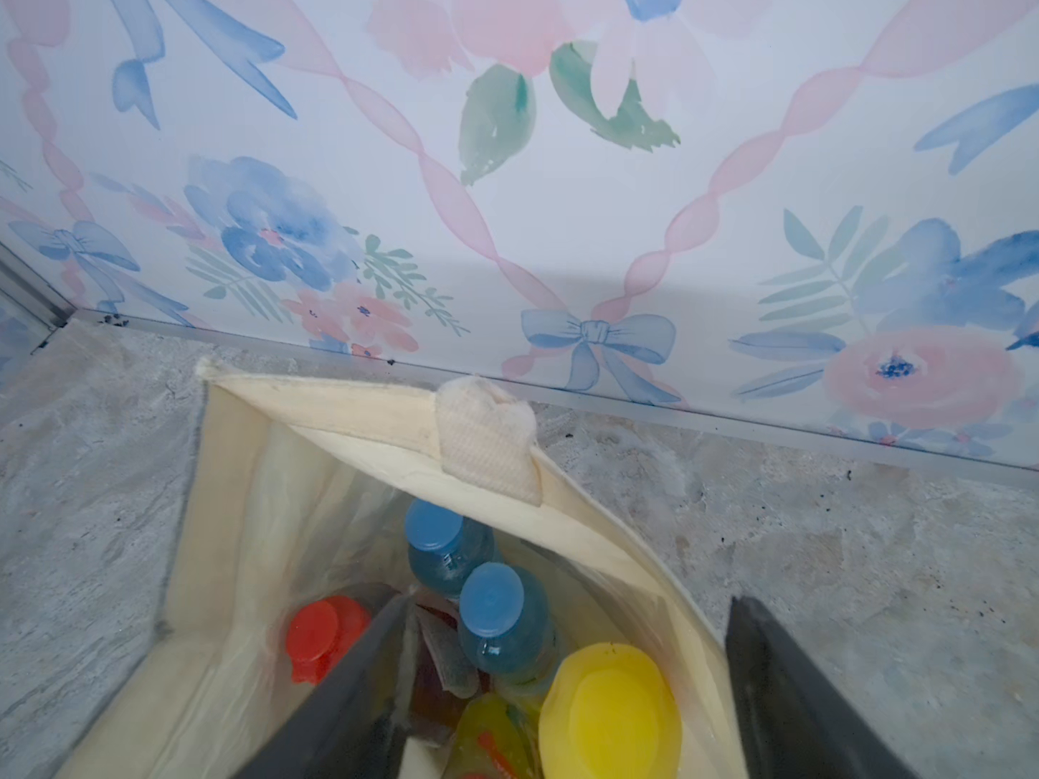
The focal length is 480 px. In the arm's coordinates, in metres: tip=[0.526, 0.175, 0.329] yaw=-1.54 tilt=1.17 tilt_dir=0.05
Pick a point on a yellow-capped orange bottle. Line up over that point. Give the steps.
Yellow-capped orange bottle: at (609, 708)
Spot straight below the gripper: (591, 688)
Offset right in the picture ≈ 0.006 m
Offset up in the picture ≈ -0.004 m
Picture right, in the arm's axes = (cos(yaw), sin(yaw)) = (cos(-1.54), sin(-1.54)) = (0.031, -1.000)
Picture up, in the arm's axes = (-sin(yaw), cos(yaw)) = (1.000, 0.031)
Move = offset right × picture right + offset up × picture up = 0.006 × (0.031, -1.000) + (-0.004) × (1.000, 0.031) = (-0.004, -0.006) m
Goal = tip + move = (0.526, 0.175) + (-0.004, -0.006) = (0.522, 0.169) m
Length of the move = √((-0.004)² + (-0.006)²) = 0.007 m
Lined up already (within 0.02 m)? 0.007 < 0.02, so yes
